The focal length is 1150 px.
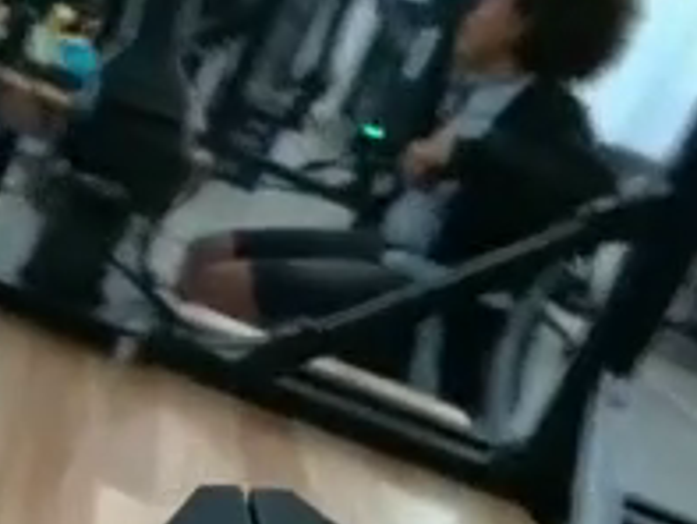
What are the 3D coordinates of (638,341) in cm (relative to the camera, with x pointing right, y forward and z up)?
(18.7, 79.6, -5.4)

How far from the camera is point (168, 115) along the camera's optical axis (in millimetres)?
718

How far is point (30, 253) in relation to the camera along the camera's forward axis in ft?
2.44

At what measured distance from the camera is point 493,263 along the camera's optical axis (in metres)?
0.77

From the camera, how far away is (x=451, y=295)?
772mm

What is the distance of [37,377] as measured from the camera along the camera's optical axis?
645mm

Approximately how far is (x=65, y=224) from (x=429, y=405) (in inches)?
12.62

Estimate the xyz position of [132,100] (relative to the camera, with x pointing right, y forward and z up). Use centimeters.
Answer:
(-13.6, 71.2, 10.0)

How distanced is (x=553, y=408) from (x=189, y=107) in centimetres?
32.2

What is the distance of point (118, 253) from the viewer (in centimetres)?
74.9

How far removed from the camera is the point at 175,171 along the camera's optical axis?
730mm

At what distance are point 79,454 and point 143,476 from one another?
0.04 m

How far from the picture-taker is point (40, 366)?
2.184ft

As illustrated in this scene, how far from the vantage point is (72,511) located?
512 mm

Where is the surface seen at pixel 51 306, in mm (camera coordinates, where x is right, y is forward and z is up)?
(-191, 715, -28)
